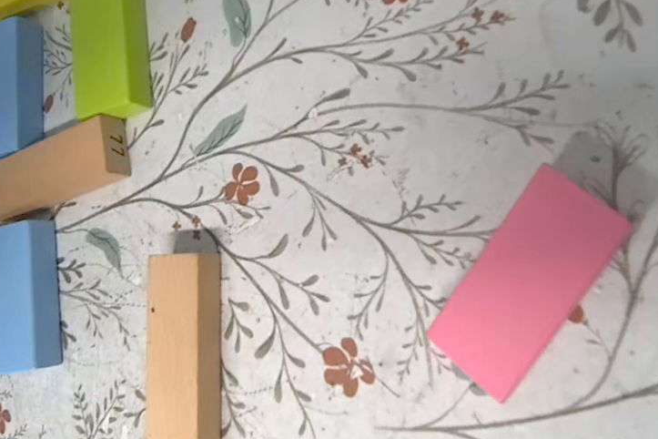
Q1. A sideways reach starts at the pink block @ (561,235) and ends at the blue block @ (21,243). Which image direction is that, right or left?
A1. left

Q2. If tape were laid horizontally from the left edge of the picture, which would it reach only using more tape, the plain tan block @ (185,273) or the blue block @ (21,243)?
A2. the plain tan block

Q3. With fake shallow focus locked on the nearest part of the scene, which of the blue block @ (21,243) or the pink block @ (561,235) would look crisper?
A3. the pink block

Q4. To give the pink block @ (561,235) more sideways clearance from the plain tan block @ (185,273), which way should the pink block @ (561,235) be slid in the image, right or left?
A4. right

